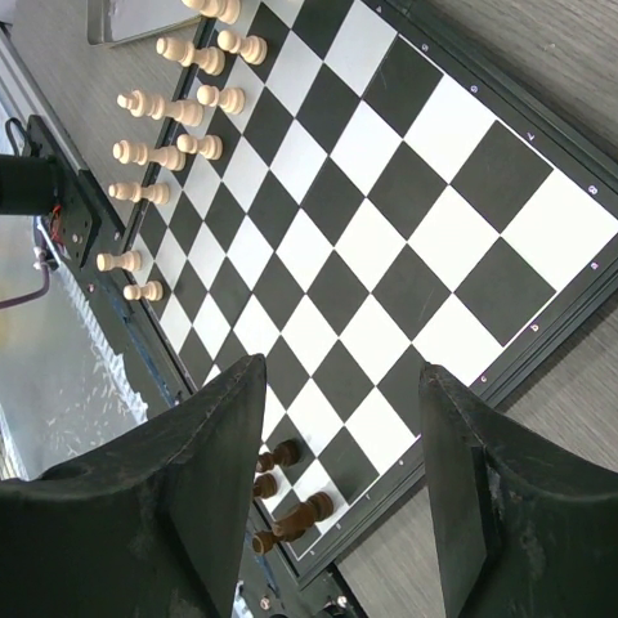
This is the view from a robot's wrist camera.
Q: Which way must the pale chessmen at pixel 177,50 move, left or right in the image, to line up with the gripper?
A: right
Q: Which lateral direction in the image, right or left, should the board at pixel 408,225 be shifted to align with the gripper?
A: left
Q: Down or up in the picture: which way must the board at pixel 408,225 go to end up at the pale chessmen?
A: up
